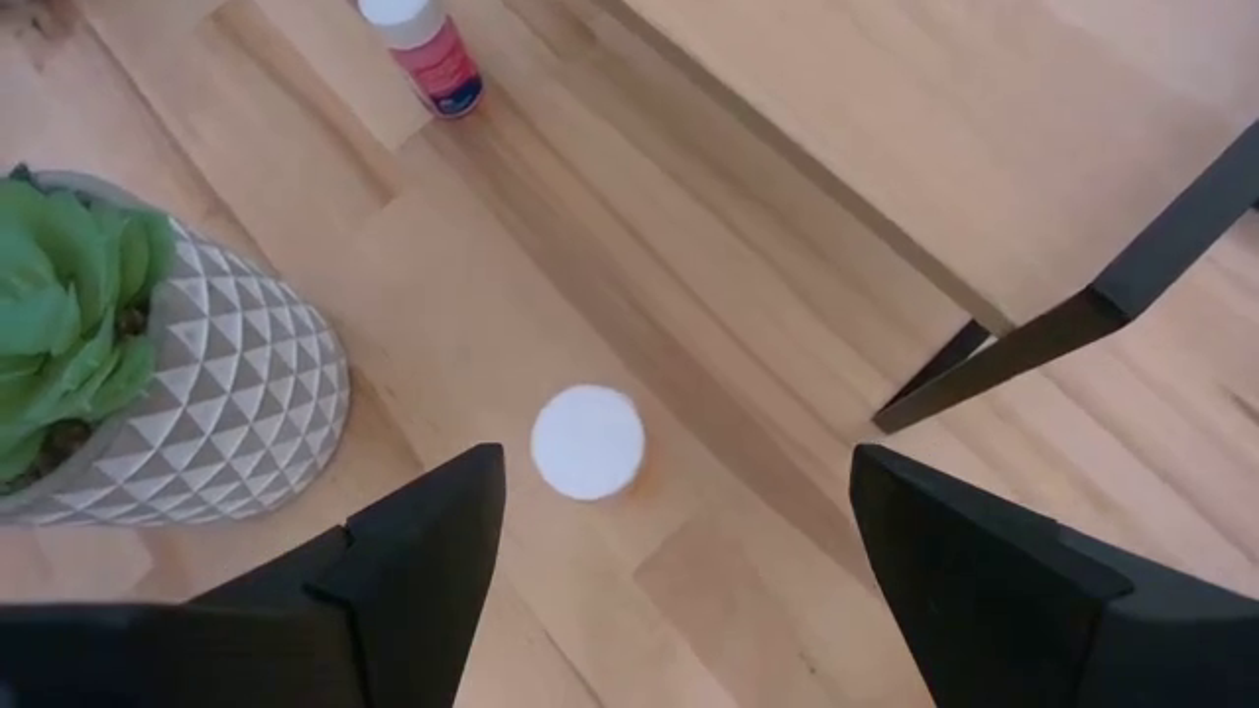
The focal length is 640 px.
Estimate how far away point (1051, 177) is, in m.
0.17
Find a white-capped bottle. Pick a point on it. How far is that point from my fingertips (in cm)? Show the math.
Where the fingertips would meet: at (686, 467), depth ≈ 10.9 cm
White-capped bottle: at (587, 443), depth ≈ 25.1 cm
Forward = object depth - fingertip depth = 25.1 - 10.9 = 14.2 cm
Right of the fingertips ≈ -2.5 cm
Down from the fingertips ≈ 1.5 cm
Total distance = √(forward² + right² + down²) = √(14.2² + (-2.5)² + 1.5²) = 14.5 cm
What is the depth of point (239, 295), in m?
0.26
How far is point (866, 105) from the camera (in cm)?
18.5
